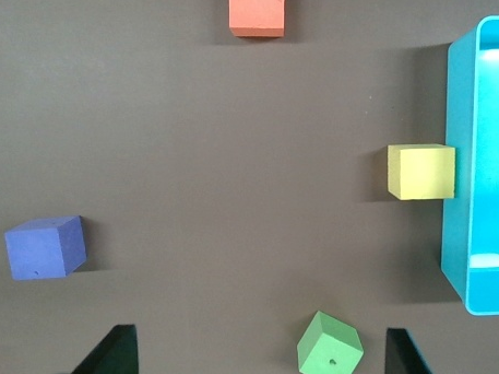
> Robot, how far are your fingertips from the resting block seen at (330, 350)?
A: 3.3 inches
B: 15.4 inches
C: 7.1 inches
B
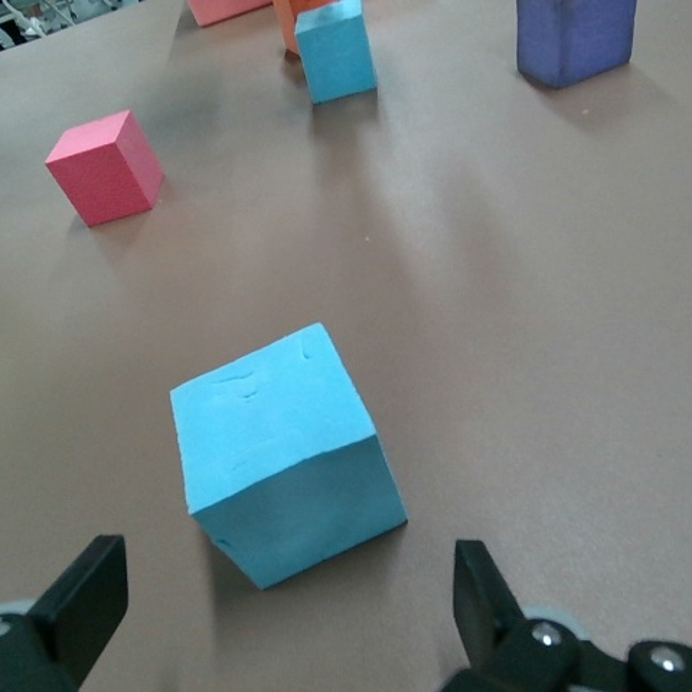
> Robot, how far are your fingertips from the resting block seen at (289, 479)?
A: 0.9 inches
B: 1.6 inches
A
